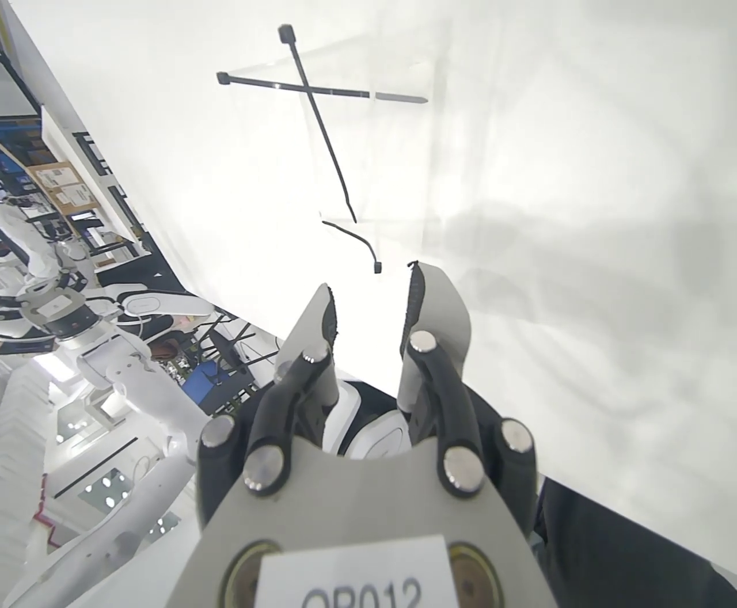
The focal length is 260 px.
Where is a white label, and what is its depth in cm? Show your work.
Pixel: (407, 573)
Edges: (260, 571), (450, 571)
Apparent size = 450 − 260 = 190 px
True size ≈ 3.2 cm
Distance = focal length × true size ÷ apparent size = 260 × 3.2 ÷ 190 = 4.4 cm
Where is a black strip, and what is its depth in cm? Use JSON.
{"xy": [134, 440], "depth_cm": 432.3}
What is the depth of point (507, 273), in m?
0.133
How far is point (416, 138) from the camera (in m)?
0.128
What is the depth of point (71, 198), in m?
1.290
